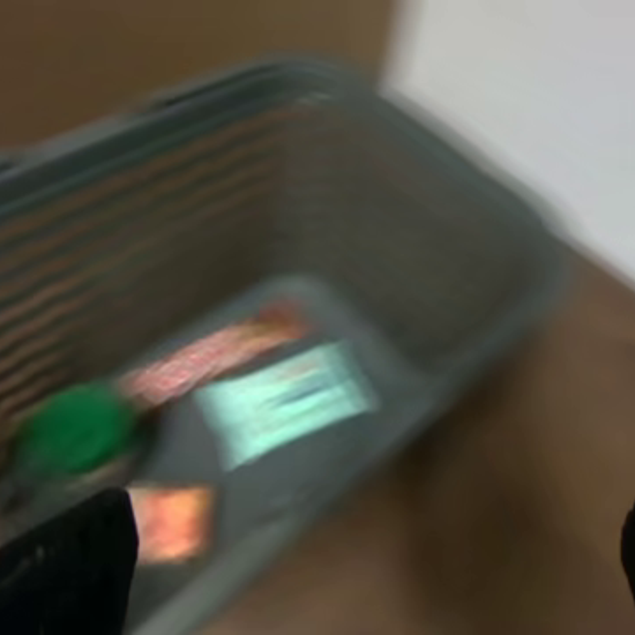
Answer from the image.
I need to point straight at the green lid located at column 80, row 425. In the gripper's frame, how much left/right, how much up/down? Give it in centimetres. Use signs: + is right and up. -23.1, -19.9
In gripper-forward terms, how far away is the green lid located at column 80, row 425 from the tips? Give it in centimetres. 29.1
